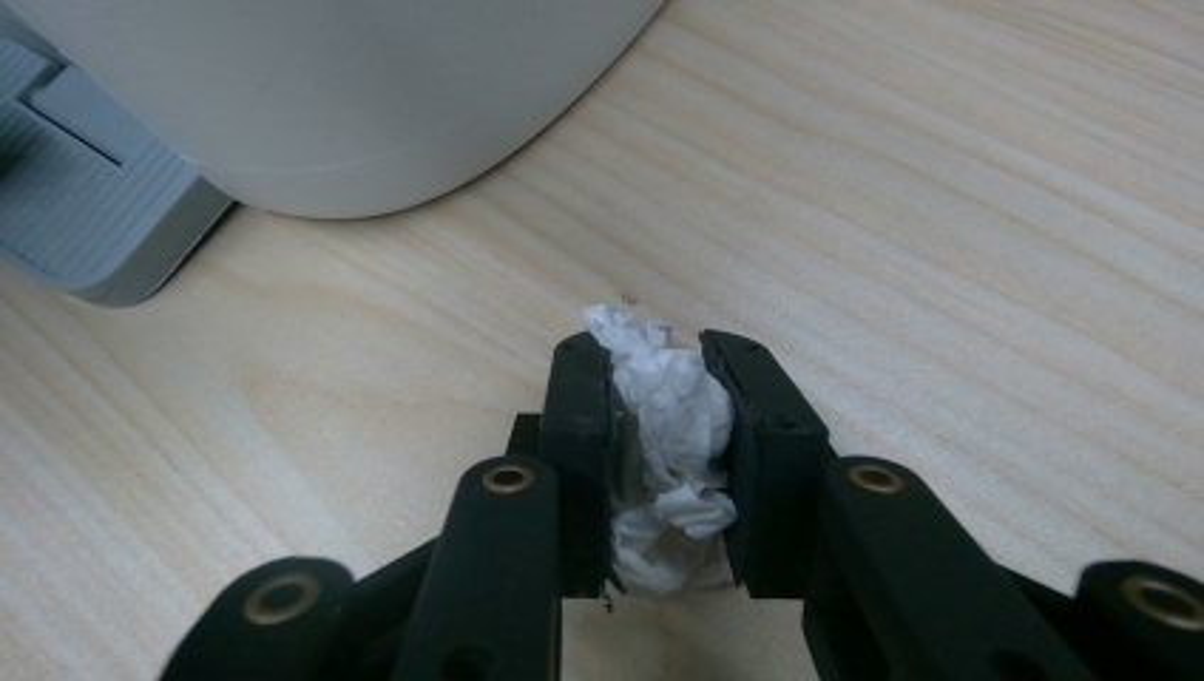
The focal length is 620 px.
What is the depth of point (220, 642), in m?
0.050
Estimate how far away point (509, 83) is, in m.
0.120
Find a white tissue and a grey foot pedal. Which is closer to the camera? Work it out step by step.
White tissue: at (674, 509), depth ≈ 7.8 cm
Grey foot pedal: at (112, 205), depth ≈ 12.3 cm
Depths: 7.8 < 12.3
Closer: white tissue
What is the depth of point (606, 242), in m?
0.130
